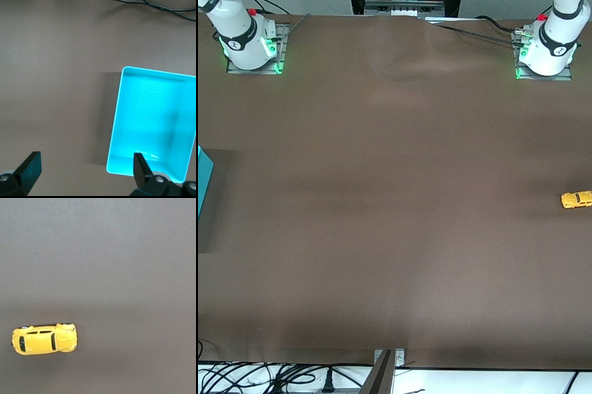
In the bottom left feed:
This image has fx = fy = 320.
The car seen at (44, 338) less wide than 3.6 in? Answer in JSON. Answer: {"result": true}
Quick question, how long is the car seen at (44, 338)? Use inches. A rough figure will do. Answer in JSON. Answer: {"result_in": 4}
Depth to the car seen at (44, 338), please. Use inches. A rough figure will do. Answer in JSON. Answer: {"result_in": 20}
